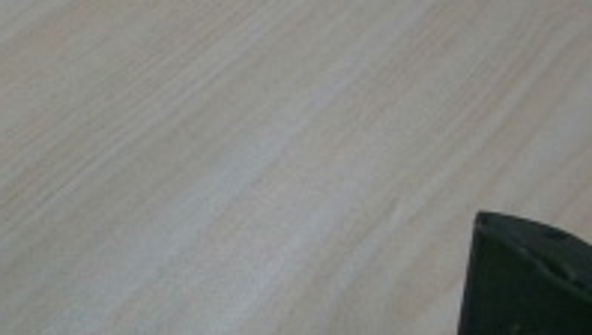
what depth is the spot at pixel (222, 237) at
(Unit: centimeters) The depth is 14.6 cm.
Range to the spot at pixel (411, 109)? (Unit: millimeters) The depth is 175 mm.
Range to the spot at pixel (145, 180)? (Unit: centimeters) Approximately 15.2 cm.
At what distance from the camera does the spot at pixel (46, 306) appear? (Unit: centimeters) Roughly 13.0 cm.
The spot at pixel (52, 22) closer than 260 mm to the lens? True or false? True
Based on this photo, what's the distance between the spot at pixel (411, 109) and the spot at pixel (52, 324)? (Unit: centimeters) 10.3 cm or so.
